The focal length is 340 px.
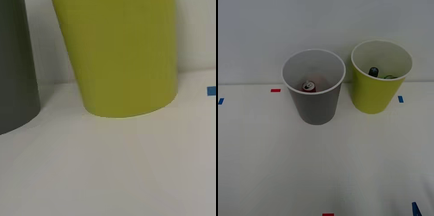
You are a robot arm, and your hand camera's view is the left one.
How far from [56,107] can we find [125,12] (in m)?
0.233

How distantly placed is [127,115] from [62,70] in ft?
0.820

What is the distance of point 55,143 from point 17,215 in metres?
0.142

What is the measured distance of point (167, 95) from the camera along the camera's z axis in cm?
52.5

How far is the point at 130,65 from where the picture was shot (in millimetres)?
474

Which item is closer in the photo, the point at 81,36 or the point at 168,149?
the point at 168,149

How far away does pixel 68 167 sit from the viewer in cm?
41.3

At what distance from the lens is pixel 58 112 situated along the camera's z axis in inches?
22.63

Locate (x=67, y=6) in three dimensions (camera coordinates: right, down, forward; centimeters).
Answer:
(-5.5, -13.8, 45.0)

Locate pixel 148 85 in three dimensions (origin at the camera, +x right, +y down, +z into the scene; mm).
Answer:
(59, -33, 495)

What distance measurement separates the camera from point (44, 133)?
1.660 ft

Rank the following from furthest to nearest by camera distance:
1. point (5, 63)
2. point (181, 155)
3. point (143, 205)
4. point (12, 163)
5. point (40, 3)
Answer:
1. point (40, 3)
2. point (5, 63)
3. point (12, 163)
4. point (181, 155)
5. point (143, 205)

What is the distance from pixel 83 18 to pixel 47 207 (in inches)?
9.53

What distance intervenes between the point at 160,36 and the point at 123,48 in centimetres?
5.8

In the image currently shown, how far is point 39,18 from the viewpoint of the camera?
663 mm

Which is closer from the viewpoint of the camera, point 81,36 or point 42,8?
point 81,36

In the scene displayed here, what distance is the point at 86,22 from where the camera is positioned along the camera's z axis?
0.448 m

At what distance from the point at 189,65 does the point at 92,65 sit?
24.7cm

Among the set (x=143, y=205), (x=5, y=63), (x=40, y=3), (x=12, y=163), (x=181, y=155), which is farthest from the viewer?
(x=40, y=3)

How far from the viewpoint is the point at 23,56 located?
1.720 ft

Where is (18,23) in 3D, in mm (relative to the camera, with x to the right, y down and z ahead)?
(-135, -128, 500)

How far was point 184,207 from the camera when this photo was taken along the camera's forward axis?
31.7 centimetres

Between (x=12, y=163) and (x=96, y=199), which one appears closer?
(x=96, y=199)
